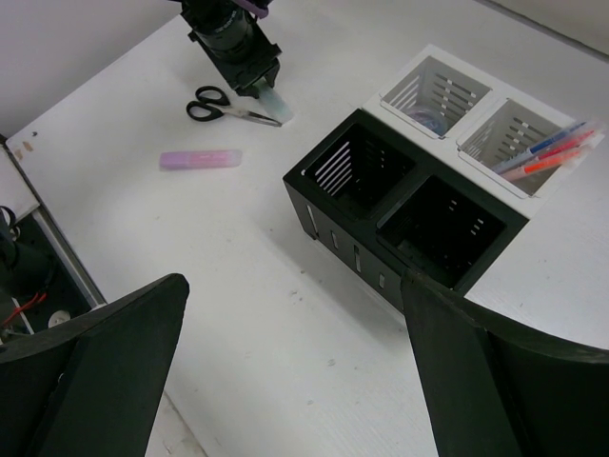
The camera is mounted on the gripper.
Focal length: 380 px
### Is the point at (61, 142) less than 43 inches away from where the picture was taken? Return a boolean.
true

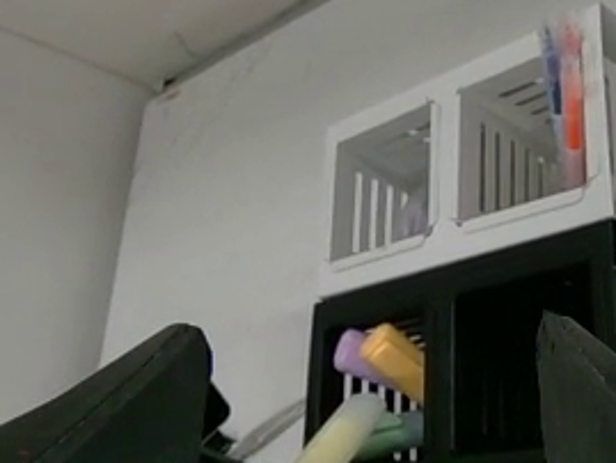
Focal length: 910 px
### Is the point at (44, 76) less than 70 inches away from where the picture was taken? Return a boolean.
true

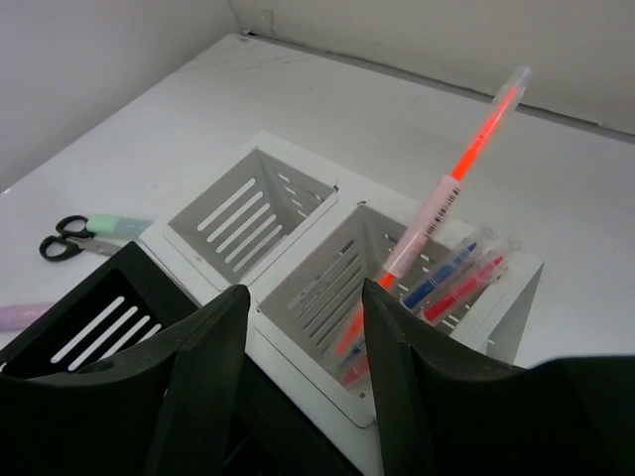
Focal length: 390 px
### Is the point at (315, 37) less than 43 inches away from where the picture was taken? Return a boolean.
true

